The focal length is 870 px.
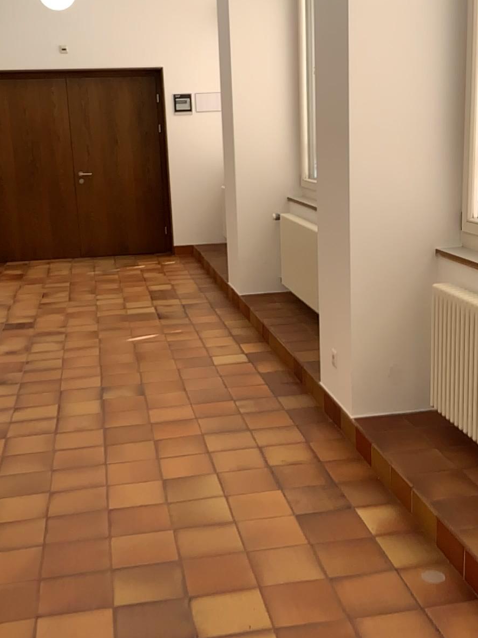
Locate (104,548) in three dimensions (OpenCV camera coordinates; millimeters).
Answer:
(-508, 869, 3304)

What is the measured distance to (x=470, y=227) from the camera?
4042 mm

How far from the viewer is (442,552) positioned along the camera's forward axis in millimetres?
3140

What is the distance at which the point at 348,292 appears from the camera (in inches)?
169

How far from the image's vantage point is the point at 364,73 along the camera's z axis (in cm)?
398

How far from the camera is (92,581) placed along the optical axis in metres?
3.07

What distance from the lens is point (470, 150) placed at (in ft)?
13.4

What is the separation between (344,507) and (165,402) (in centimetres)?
168

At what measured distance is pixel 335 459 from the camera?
13.5 feet

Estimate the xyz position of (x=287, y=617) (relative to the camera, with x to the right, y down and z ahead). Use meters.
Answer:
(0.16, 0.96, 2.80)

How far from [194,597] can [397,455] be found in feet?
4.38

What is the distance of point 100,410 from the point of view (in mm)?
4885

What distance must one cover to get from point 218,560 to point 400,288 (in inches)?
66.6

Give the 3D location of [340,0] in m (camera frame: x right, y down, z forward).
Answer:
(0.47, -1.49, 4.03)

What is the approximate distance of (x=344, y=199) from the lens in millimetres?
4247
